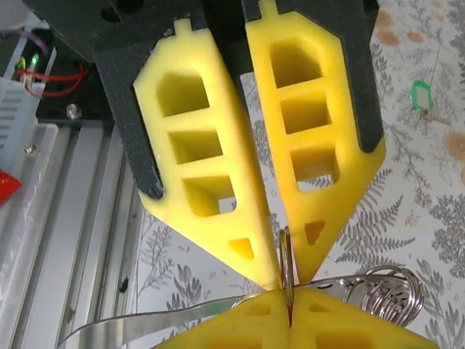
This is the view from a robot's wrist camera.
Q: If the end effector travels 900 mm straight along where it's pointed, does it stop short of the loose green key at pixel (420, 95)?
A: no
Q: If you want to line up with the loose green key at pixel (420, 95), is it a left or a right move?
A: right
